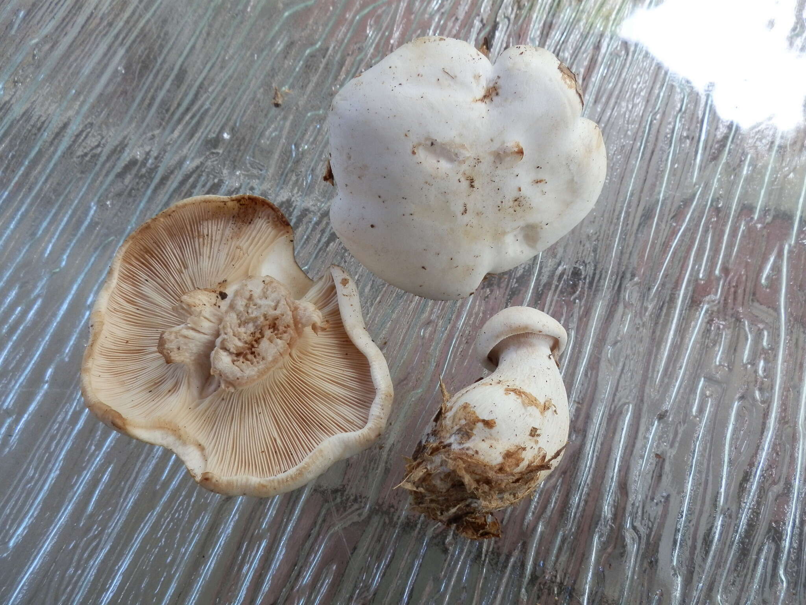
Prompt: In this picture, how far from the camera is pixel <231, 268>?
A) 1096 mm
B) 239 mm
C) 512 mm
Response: B

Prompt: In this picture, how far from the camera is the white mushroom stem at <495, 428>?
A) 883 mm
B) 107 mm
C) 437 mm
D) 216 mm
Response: D

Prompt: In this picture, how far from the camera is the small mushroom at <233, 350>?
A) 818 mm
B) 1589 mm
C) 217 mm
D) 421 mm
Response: C

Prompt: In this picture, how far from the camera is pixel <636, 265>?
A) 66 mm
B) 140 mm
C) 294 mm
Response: C

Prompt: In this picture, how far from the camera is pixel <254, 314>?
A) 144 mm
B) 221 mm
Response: B

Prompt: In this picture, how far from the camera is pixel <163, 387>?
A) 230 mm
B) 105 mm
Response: A

